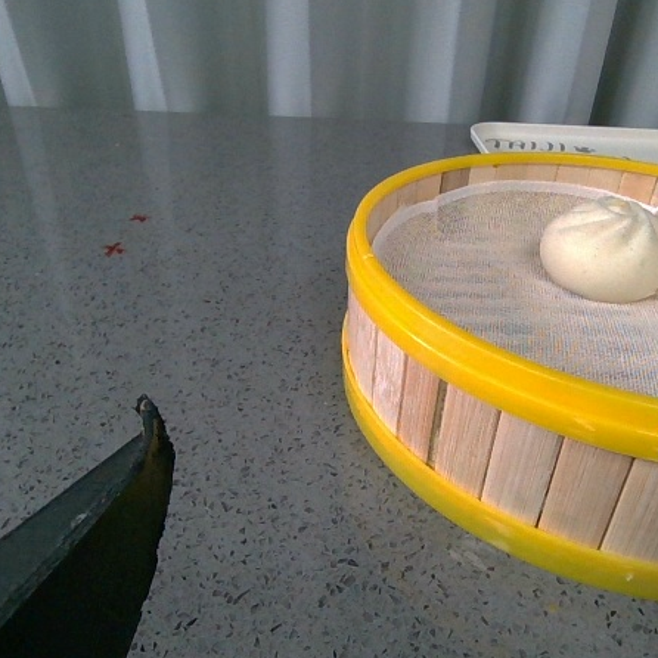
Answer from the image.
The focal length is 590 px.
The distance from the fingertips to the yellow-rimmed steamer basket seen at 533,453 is 0.074 metres.
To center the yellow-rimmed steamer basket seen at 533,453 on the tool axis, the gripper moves 0.039 metres right and 0.044 metres down.
